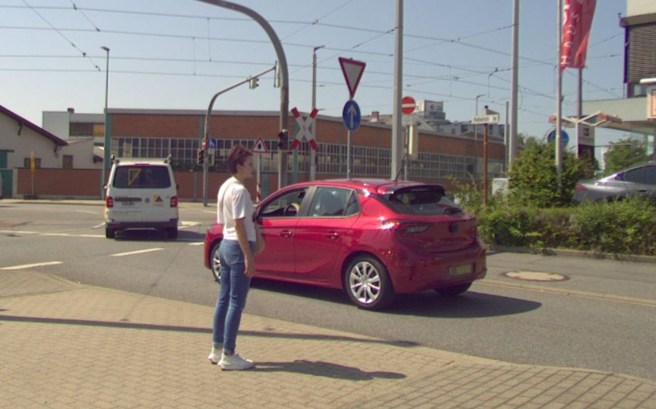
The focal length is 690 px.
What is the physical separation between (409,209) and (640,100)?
67.8 feet

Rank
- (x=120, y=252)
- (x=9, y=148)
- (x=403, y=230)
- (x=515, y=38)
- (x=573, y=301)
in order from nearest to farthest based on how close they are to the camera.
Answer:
1. (x=403, y=230)
2. (x=573, y=301)
3. (x=120, y=252)
4. (x=515, y=38)
5. (x=9, y=148)

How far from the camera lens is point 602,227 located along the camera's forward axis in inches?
473

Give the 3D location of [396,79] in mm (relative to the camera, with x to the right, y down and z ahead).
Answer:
(1815, -3345, 19142)

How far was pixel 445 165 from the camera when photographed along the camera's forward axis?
2404 inches

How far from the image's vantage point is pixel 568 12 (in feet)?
52.9

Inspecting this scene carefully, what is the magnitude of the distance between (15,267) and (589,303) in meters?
9.42

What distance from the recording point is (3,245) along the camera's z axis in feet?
52.6

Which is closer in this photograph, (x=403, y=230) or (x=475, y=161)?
(x=403, y=230)

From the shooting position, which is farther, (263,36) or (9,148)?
(9,148)

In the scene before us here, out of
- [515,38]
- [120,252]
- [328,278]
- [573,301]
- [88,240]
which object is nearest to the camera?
[328,278]

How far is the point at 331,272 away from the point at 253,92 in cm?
2676

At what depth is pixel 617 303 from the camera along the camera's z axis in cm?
896

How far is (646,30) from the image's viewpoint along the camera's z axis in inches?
993

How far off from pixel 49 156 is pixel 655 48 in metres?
45.5

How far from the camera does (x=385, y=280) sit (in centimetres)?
751

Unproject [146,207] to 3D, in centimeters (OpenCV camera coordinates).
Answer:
(-432, 8, 1597)

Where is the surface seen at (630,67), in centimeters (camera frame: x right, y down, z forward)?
(1028, -468, 2565)

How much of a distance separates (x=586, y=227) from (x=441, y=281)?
5.73 metres

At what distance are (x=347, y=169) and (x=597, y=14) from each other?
32.7 metres

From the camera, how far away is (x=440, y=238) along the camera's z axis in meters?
7.48

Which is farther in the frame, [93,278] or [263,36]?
[263,36]

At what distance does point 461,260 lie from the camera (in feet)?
24.7
